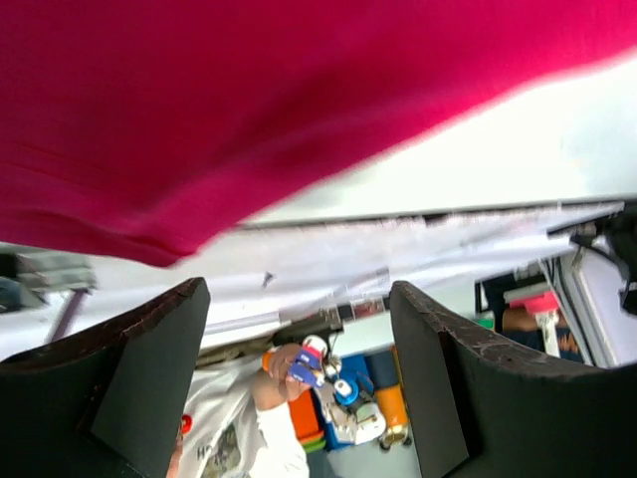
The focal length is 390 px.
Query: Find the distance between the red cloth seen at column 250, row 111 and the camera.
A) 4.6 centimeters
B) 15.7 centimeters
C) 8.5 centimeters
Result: C
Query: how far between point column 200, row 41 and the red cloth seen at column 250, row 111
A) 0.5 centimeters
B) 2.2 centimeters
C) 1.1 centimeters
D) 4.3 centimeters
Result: B
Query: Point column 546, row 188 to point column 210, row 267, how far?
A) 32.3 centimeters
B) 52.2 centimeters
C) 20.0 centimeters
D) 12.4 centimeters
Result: C
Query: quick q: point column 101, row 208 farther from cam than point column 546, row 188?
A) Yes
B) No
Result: B
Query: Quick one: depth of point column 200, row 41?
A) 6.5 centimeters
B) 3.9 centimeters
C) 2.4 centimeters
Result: A
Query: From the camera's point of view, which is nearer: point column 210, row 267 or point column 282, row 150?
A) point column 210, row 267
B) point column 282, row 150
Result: B
